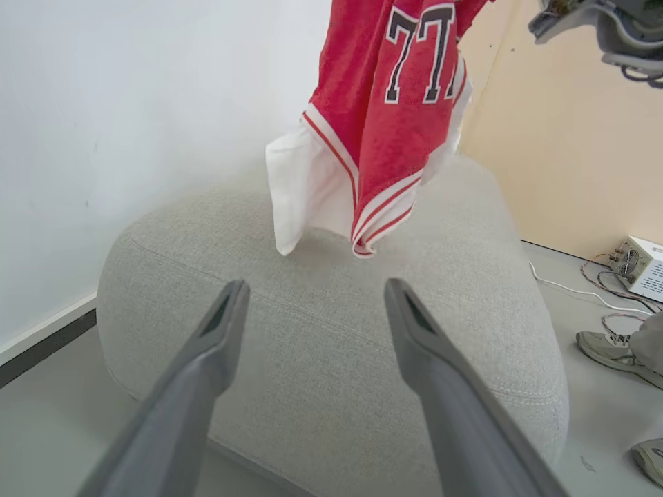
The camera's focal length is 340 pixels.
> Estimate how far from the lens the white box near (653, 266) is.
From where the picture was taken, the white box near (653, 266) is about 127.4 centimetres away.
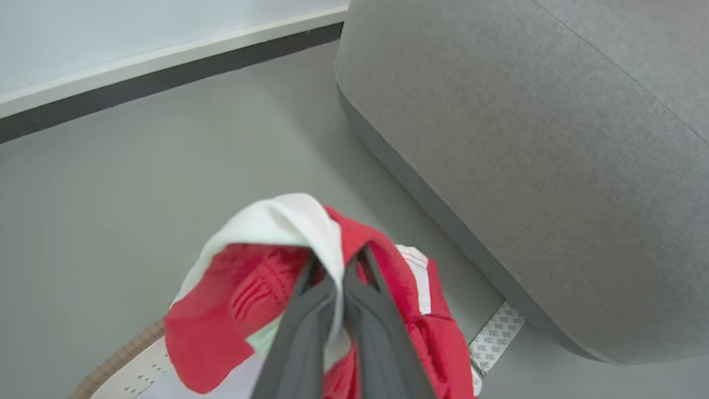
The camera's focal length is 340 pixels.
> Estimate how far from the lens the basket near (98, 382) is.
From where the picture was taken, the basket near (98, 382) is about 21.1 centimetres away.
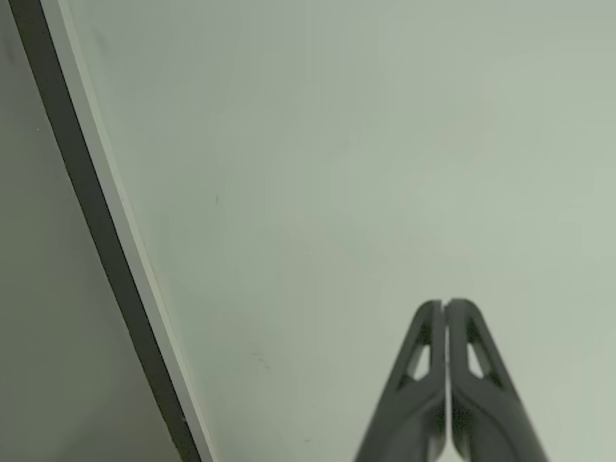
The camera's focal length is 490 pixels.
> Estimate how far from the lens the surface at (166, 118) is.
From where the picture was taken, the surface at (166, 118) is about 69.0 centimetres away.
